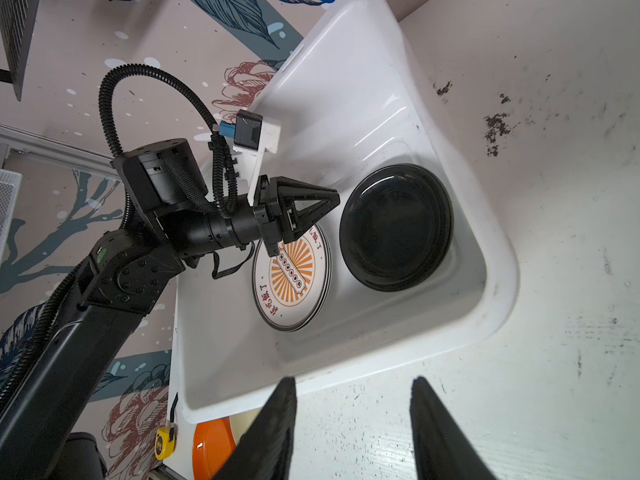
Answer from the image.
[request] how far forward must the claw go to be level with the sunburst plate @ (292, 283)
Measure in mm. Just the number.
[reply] 297
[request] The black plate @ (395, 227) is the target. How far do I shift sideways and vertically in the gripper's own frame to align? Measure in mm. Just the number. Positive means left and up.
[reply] (-58, -57)
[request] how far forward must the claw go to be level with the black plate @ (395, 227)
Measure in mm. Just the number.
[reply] 248
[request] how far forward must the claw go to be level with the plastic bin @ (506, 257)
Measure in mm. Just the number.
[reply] 66
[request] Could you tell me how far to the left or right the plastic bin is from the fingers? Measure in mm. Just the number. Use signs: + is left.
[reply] -87
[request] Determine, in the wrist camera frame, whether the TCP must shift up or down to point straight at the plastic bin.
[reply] up
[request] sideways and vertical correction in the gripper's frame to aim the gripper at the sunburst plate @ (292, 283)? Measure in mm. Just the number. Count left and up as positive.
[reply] (+94, -173)
